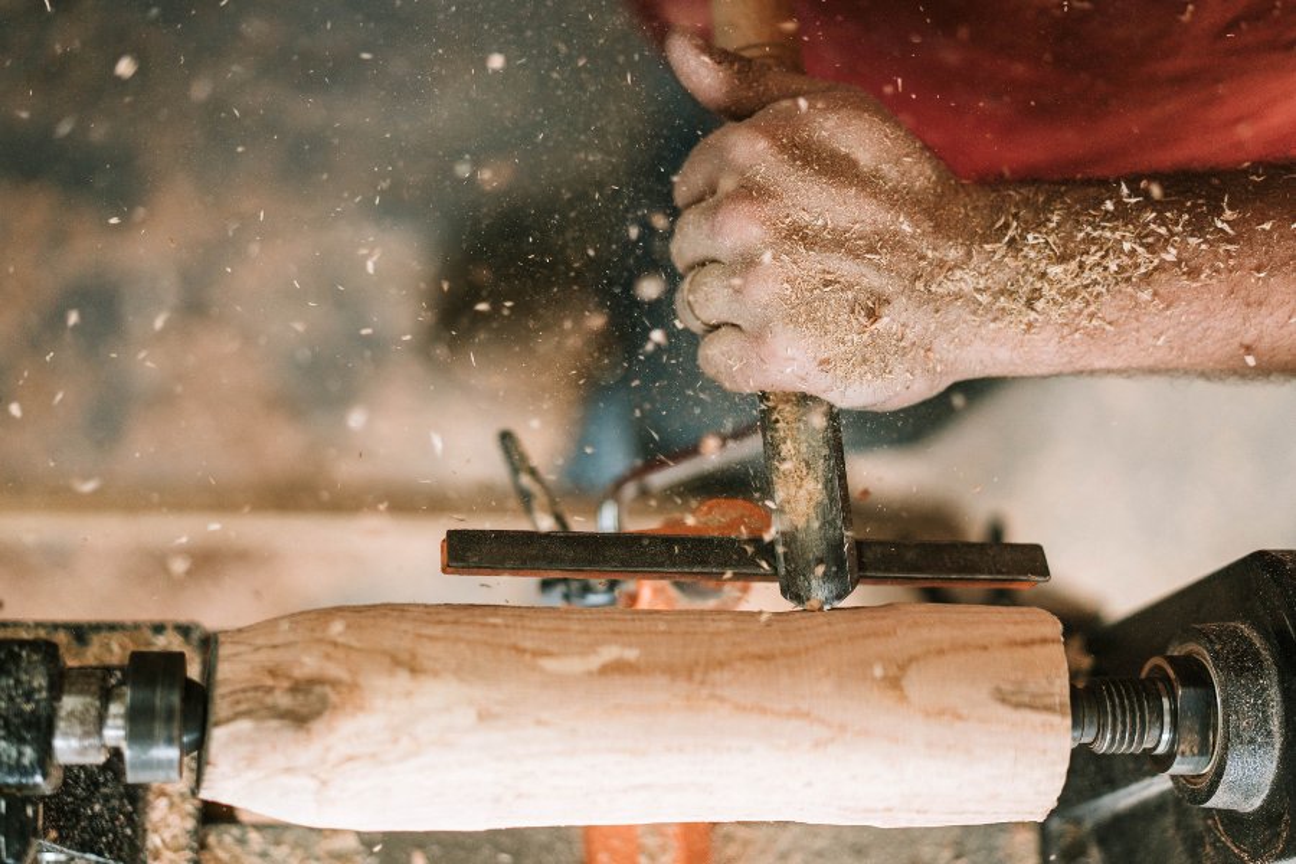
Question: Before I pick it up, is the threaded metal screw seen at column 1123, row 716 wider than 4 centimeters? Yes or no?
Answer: no

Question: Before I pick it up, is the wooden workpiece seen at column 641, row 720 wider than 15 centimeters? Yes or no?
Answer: no

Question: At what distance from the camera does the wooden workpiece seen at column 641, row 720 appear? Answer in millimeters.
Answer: 472 millimeters

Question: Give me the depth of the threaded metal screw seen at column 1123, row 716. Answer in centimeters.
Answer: 52.6 centimeters

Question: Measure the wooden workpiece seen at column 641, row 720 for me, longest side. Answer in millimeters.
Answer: 288 millimeters

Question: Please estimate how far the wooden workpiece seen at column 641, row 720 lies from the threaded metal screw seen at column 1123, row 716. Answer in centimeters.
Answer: 18.9 centimeters

